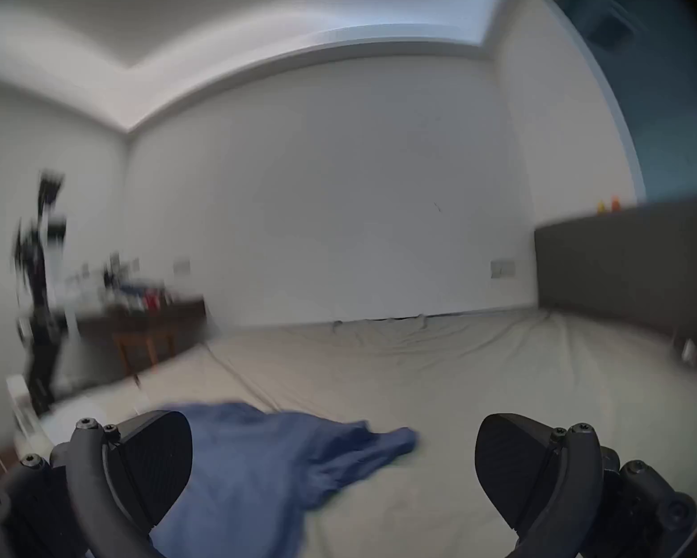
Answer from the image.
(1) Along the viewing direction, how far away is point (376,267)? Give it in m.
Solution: 1.47 metres.
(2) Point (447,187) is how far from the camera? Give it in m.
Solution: 1.38 metres.
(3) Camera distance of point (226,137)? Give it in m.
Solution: 1.54 metres.
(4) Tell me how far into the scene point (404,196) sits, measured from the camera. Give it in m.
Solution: 1.42 metres.
